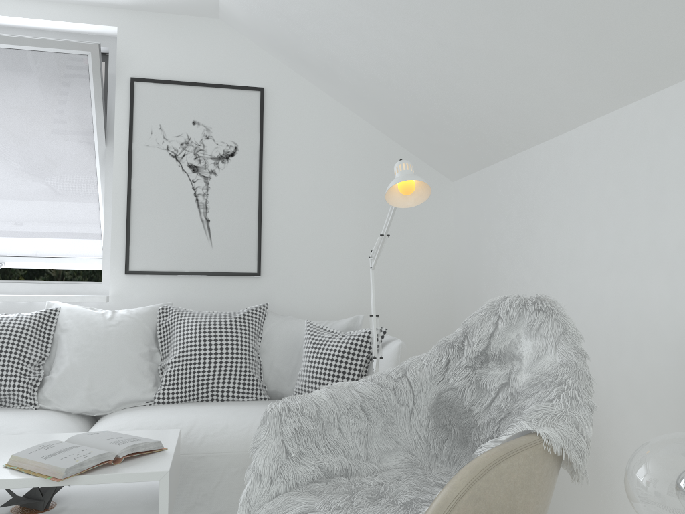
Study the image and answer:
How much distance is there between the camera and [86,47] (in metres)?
3.08

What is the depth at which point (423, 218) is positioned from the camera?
354 cm

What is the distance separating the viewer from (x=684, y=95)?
1802 mm

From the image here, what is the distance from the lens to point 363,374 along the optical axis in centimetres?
251

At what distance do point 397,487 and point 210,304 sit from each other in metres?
2.03

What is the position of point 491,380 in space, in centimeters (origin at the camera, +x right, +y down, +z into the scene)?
(42, 35, 167)

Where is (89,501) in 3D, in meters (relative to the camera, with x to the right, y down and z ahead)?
(-0.71, 0.68, 1.66)

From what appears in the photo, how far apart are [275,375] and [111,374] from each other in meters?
0.73

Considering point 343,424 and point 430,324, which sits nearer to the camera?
point 343,424

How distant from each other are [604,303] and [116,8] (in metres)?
2.88

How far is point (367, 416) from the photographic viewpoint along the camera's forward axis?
171 centimetres

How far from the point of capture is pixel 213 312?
2958 mm

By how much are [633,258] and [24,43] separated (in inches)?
118

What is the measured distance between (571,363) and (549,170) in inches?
49.4

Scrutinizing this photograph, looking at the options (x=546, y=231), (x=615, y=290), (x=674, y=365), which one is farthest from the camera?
(x=546, y=231)

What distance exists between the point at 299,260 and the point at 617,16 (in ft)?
6.83

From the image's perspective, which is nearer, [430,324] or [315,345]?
[315,345]

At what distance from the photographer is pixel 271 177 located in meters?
3.37

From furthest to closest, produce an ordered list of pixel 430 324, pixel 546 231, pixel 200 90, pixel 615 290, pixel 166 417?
1. pixel 430 324
2. pixel 200 90
3. pixel 546 231
4. pixel 166 417
5. pixel 615 290

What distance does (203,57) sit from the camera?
10.9 ft

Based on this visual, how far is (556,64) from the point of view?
81.7 inches

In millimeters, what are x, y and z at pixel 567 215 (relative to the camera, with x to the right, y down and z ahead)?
(909, -166, 2396)

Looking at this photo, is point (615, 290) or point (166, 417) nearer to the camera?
point (615, 290)
